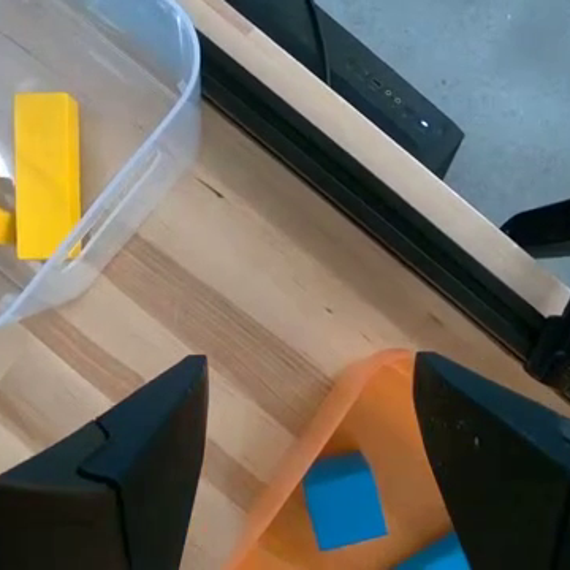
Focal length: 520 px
the blue cube @ 341,490 - width: 3.1 cm
the blue cube @ 341,490 depth estimate: 22.0 cm
distance from camera to the orange tray @ 364,420: 25.1 cm
